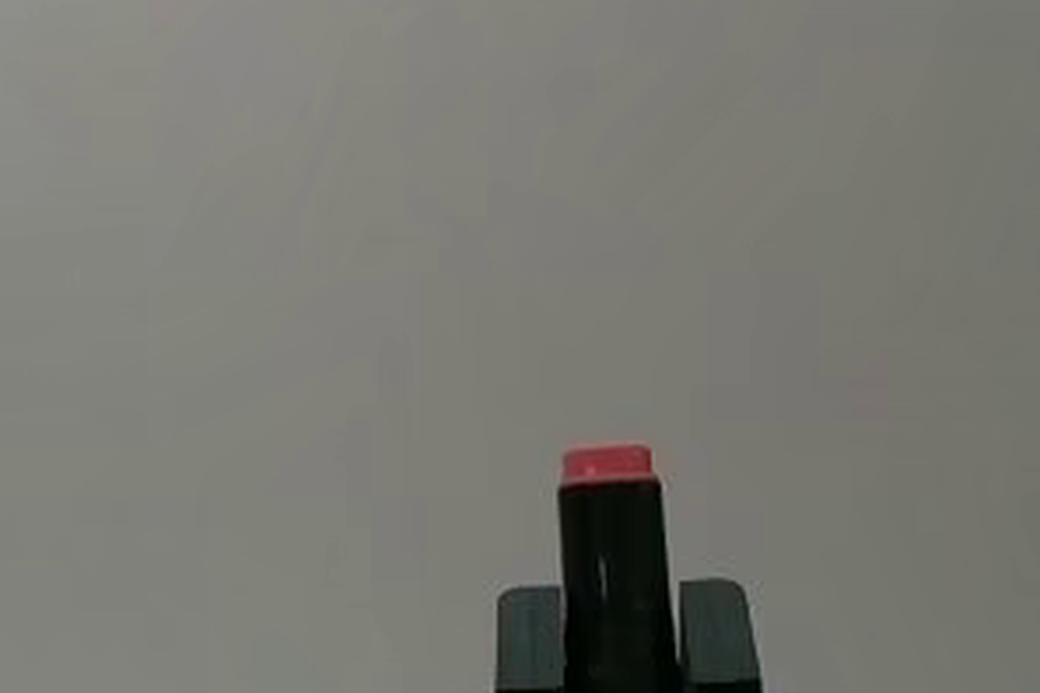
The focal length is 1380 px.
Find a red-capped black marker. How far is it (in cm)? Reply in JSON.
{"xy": [621, 663], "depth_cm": 14.7}
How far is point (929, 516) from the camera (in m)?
0.36
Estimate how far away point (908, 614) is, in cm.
36.5
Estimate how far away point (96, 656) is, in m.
0.47
